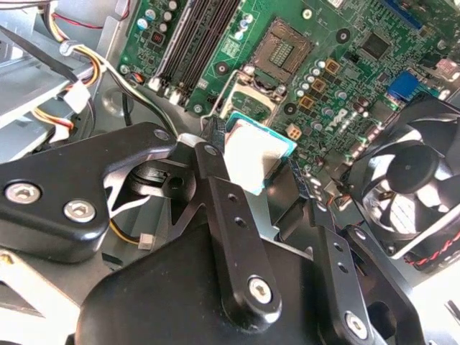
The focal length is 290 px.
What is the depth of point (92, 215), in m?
0.067
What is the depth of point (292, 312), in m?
0.072
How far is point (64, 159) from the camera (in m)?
0.077
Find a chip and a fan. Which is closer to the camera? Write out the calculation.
Chip: at (376, 46), depth ~ 24.1 cm
Fan: at (405, 181), depth ~ 19.2 cm
Compare the depths: 19.2 < 24.1
Closer to the camera: fan
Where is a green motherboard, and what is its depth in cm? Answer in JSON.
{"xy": [350, 60], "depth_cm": 24.6}
